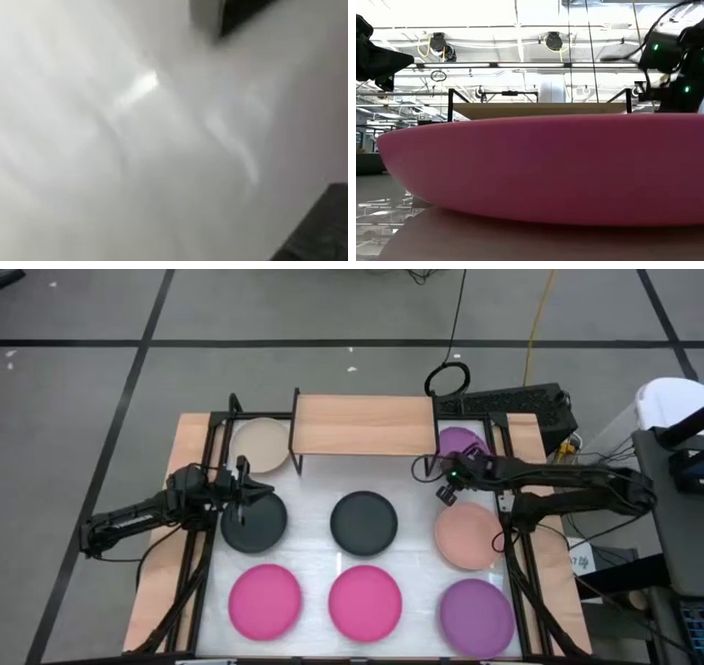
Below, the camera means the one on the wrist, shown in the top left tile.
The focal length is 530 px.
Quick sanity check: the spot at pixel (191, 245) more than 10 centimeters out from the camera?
Yes.
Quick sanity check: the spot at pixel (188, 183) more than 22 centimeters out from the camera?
No.
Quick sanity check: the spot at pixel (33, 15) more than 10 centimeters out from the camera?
Yes.
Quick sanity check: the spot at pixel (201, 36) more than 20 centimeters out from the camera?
No.
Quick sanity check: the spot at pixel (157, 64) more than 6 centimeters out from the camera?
Yes.
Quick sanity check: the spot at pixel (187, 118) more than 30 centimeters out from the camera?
No.
